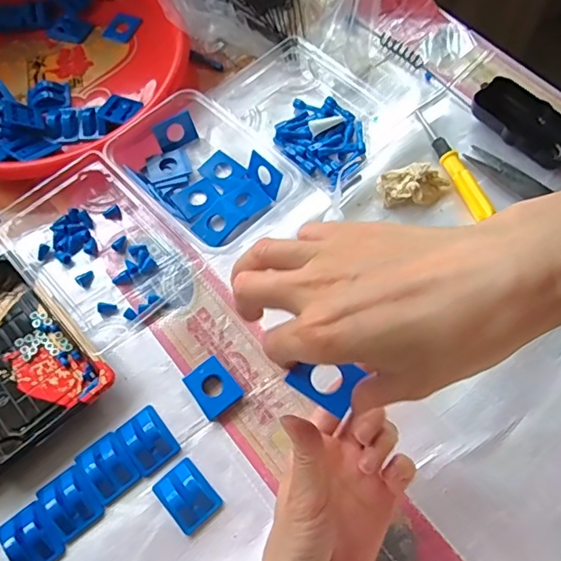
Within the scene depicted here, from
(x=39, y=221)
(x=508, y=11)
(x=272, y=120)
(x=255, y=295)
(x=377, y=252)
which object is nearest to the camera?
(x=377, y=252)

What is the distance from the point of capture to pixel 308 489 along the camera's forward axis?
281mm

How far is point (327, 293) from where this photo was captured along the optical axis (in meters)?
0.233

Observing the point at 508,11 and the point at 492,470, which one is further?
the point at 508,11

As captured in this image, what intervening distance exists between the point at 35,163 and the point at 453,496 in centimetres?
45.9

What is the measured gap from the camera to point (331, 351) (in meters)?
0.227

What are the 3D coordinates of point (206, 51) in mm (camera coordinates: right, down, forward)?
(-82, -252, 574)

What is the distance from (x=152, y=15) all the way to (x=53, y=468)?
49.6 centimetres

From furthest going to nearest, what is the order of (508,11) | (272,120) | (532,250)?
1. (508,11)
2. (272,120)
3. (532,250)

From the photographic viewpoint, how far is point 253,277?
26.3 centimetres

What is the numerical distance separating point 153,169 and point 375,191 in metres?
0.216

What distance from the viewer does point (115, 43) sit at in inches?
23.26

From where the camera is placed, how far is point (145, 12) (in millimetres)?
604

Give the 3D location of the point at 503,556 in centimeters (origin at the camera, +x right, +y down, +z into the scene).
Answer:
(15.5, 19.2, 35.4)

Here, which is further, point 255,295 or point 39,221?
point 39,221

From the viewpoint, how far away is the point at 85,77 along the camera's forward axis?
56.9 centimetres

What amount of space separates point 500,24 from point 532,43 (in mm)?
107

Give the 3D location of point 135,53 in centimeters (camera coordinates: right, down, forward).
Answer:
(-16.4, -25.7, 58.8)

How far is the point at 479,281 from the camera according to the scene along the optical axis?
199 millimetres

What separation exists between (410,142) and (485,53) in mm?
156

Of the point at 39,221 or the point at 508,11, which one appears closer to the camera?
the point at 39,221

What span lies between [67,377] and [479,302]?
342mm

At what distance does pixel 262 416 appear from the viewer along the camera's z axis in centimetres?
40.2
